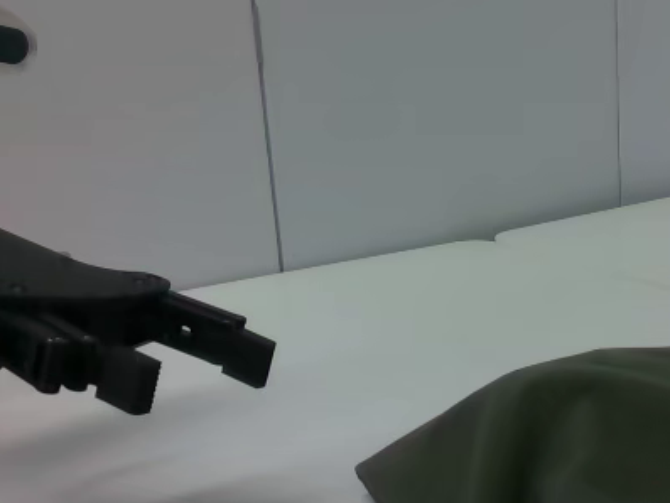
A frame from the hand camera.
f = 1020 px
Question: Tell me the distance from the viewpoint to point (x=626, y=58). Answer in a sentence.
Answer: I'd estimate 103.8 cm.

Question: Hey, which is nearer the camera, point (x=321, y=152) or point (x=178, y=319)? Answer in a sentence.
Answer: Point (x=178, y=319) is nearer.

Question: Hey, which is nearer the camera, point (x=215, y=68) or point (x=530, y=66)? Answer in a sentence.
Answer: That would be point (x=215, y=68).

Question: Do you think point (x=524, y=216) or point (x=68, y=176) is closer to the camera? Tell me briefly.
Answer: Looks like point (x=68, y=176).

Question: How far would I have to move to get from point (x=530, y=66) to point (x=626, y=58) in a straight line? Tell me briefly.
Answer: Around 12.1 cm, point to point.

Question: Straight-line distance, point (x=524, y=216) to point (x=215, y=68)? Tell me briefly.
Answer: About 35.1 cm.

